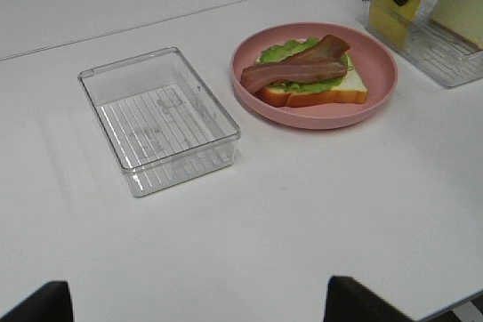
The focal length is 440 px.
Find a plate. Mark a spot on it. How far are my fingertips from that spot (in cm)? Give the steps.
Where the fingertips would meet: at (196, 309), depth ≈ 12.1 cm
Plate: at (374, 64), depth ≈ 58.5 cm
Ahead = object depth - fingertip depth = 58.5 - 12.1 = 46.4 cm
Right of the fingertips ≈ 23.6 cm
Down from the fingertips ≈ -20.3 cm
Total distance = sqrt(ahead^2 + right^2 + down^2) = sqrt(46.4^2 + 23.6^2 + (-20.3)^2) = 55.9 cm
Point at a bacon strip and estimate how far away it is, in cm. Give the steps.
Pixel: (256, 76)
Edges: (241, 81), (341, 63)
Size in the image = sqrt((341 - 241)^2 + (81 - 63)^2) = 102 px
Physical size ≈ 12.5 cm
Distance from the camera = focal length * physical size / size in the image = 440 * 12.5 / 102 = 53.9 cm
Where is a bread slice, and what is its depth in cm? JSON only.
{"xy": [351, 91], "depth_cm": 54.3}
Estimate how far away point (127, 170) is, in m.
0.435
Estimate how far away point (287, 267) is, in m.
0.411
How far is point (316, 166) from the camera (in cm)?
49.5
